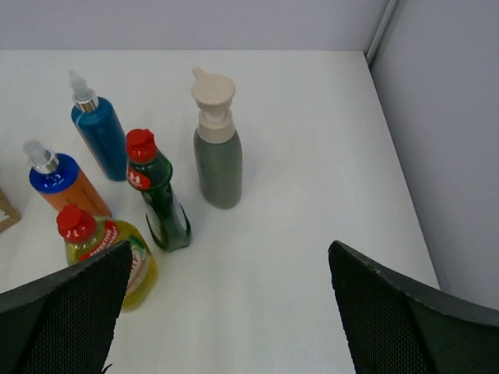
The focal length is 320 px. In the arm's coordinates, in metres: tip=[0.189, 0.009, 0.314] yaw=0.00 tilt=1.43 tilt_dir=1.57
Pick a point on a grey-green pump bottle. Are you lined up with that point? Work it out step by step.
Grey-green pump bottle: pixel (217, 141)
Where the gripper would land, going straight down: (230, 341)
Error right in the image ~ -0.017 m
Error up in the image ~ 0.206 m
Image right, in the arm's axes = (cos(yaw), sin(yaw)) = (cos(0.00), sin(0.00)) = (1.000, 0.000)
Image up, in the arm's axes = (-sin(yaw), cos(yaw)) = (0.000, 1.000)
Move = error right * image right + error up * image up = -0.017 * (1.000, 0.000) + 0.206 * (0.000, 1.000) = (-0.017, 0.206) m
New position = tip + move = (0.189, 0.009) + (-0.017, 0.206) = (0.172, 0.215) m
Length of the move = sqrt((-0.017)**2 + 0.206**2) = 0.207 m
Lined up (within 0.02 m)? 0.207 >= 0.02, so no
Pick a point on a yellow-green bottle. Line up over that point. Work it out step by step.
Yellow-green bottle: pixel (87, 234)
Where the gripper would land, going straight down: (230, 341)
Error right in the image ~ -0.126 m
Error up in the image ~ 0.062 m
Image right, in the arm's axes = (cos(yaw), sin(yaw)) = (cos(0.00), sin(0.00)) = (1.000, 0.000)
Image up, in the arm's axes = (-sin(yaw), cos(yaw)) = (0.000, 1.000)
Move = error right * image right + error up * image up = -0.126 * (1.000, 0.000) + 0.062 * (0.000, 1.000) = (-0.126, 0.062) m
New position = tip + move = (0.189, 0.009) + (-0.126, 0.062) = (0.063, 0.071) m
Length of the move = sqrt((-0.126)**2 + 0.062**2) = 0.140 m
Lined up before the move (within 0.02 m)? 0.140 >= 0.02, so no
